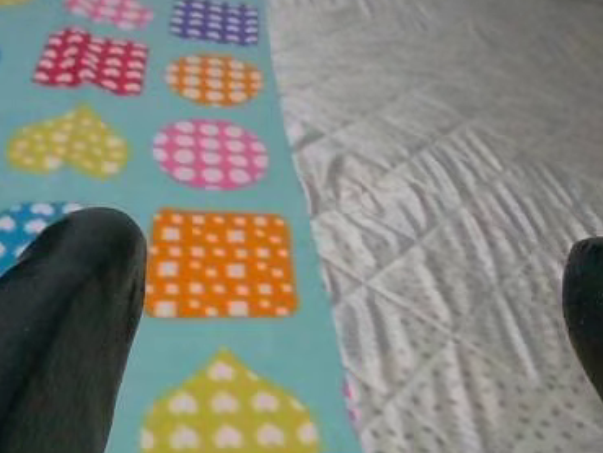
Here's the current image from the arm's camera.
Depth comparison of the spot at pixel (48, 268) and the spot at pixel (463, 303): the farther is the spot at pixel (463, 303).
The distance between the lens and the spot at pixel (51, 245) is 8.4 centimeters.
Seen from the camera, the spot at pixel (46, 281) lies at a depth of 7.6 centimeters.
